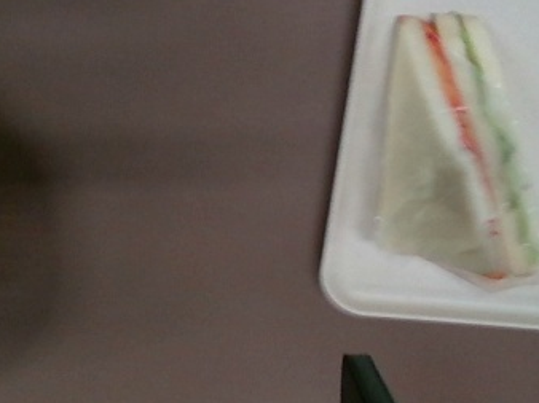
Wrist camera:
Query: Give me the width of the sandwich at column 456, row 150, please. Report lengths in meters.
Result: ~0.081 meters
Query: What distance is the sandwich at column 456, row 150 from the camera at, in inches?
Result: ~14.2 inches
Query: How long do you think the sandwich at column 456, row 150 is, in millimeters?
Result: ~170 millimeters
